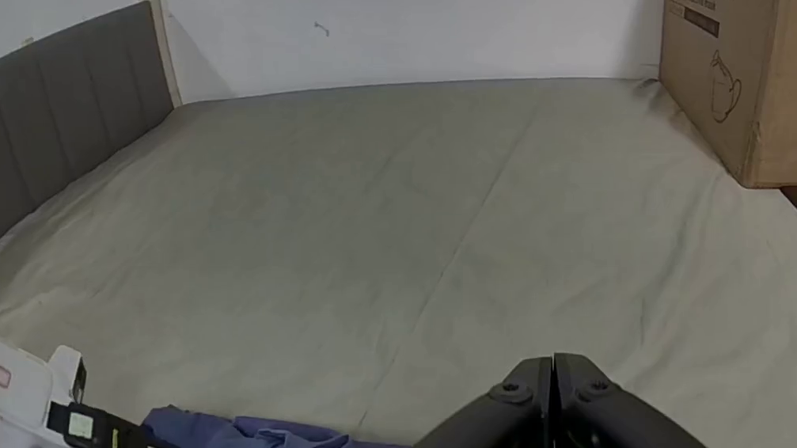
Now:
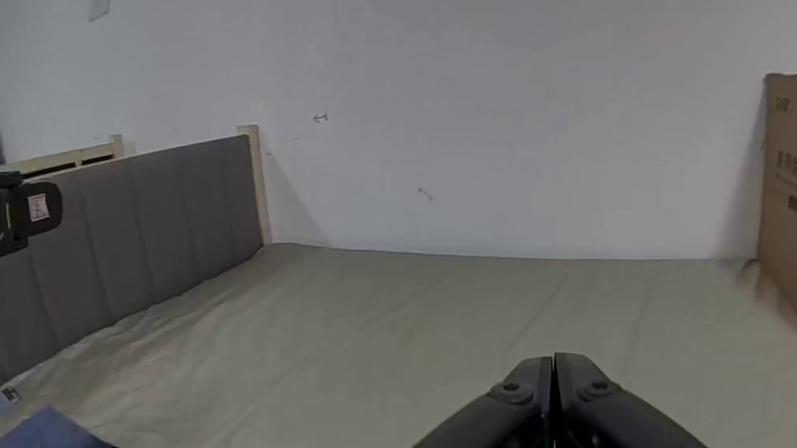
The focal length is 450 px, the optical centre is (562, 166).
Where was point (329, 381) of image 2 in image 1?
[221, 204]
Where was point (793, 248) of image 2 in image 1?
[688, 60]
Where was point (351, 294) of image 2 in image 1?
[251, 131]
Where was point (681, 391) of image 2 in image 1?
[558, 183]
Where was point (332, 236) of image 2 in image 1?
[237, 87]
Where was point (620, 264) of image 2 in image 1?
[517, 82]
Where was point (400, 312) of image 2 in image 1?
[294, 138]
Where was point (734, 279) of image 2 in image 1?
[630, 92]
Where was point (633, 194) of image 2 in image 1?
[528, 12]
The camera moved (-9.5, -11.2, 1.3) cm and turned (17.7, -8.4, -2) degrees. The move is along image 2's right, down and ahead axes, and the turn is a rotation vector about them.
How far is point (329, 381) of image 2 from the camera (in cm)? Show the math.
In image 1: (221, 204)
Lens distortion: too large to triangulate
Estimated depth ~ 61.3 cm
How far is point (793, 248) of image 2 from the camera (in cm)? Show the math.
In image 1: (688, 60)
Lens distortion: too large to triangulate
Estimated depth ~ 90.6 cm
